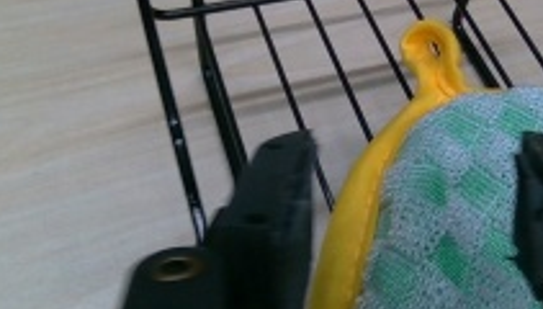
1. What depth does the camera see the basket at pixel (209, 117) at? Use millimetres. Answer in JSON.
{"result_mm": 203}
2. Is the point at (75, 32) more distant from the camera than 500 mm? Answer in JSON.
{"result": false}
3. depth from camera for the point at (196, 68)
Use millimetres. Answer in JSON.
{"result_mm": 214}
